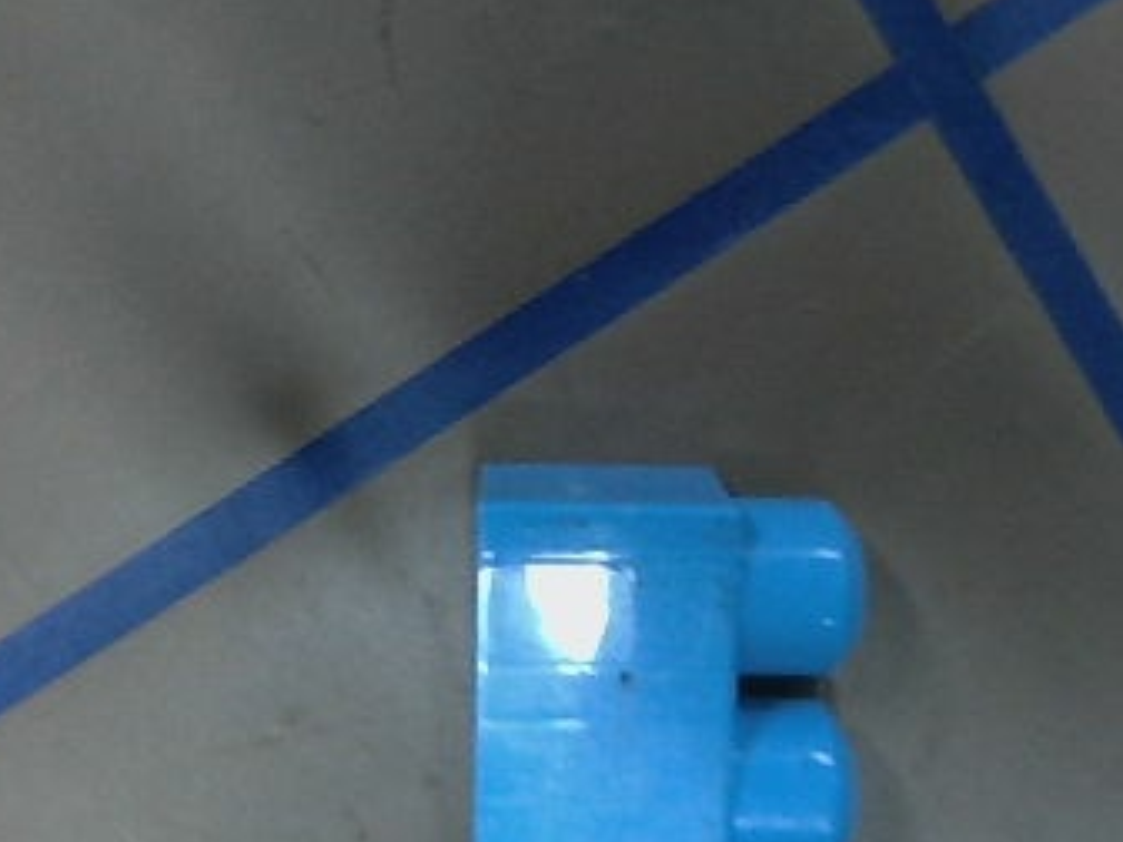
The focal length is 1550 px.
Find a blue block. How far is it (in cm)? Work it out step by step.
Location: (660, 813)
Opposite edges: (476, 798), (853, 802)
Span in the image = √((853 - 476)² + (802 - 798)²) = 377 px
Physical span ≈ 5.6 cm
Depth = focal length × physical span / span in the image = 1550 × 5.6 / 377 = 23.0 cm
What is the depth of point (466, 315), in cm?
24.3
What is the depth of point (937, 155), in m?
0.244
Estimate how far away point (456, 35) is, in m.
0.237
